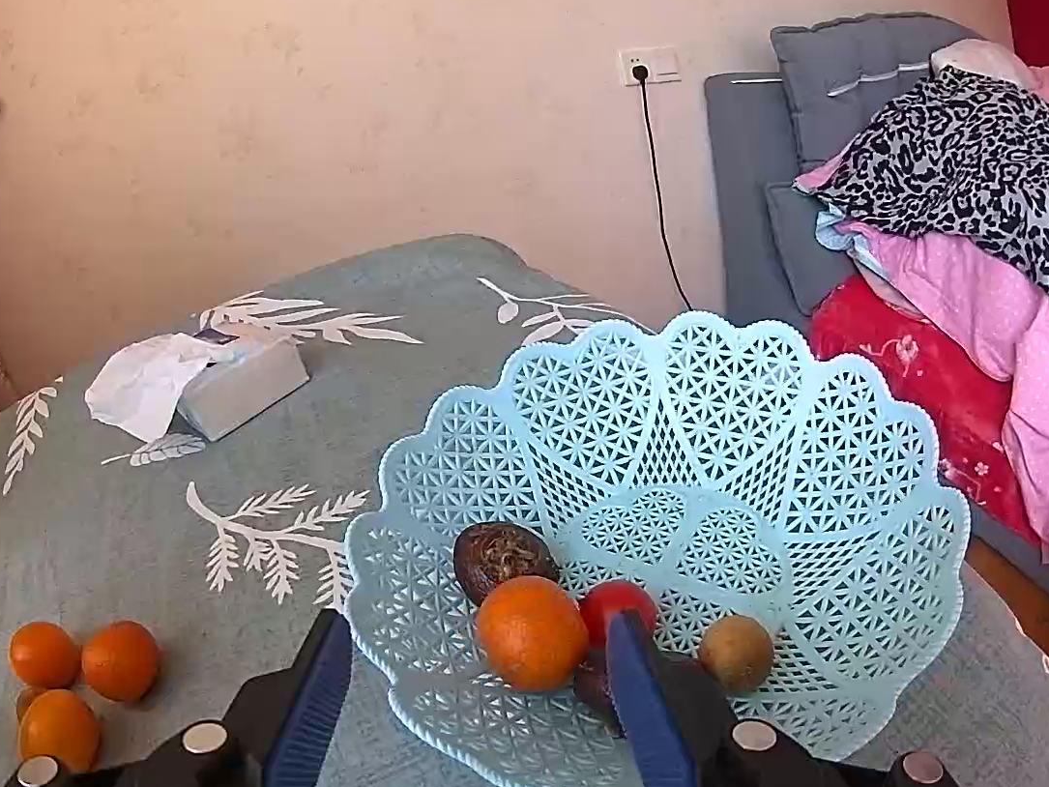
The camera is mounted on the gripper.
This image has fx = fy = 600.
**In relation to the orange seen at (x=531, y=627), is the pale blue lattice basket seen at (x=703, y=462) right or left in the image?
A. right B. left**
A

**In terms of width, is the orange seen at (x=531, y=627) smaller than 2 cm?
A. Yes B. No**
B

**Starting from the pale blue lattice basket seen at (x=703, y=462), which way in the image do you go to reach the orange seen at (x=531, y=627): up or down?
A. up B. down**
B

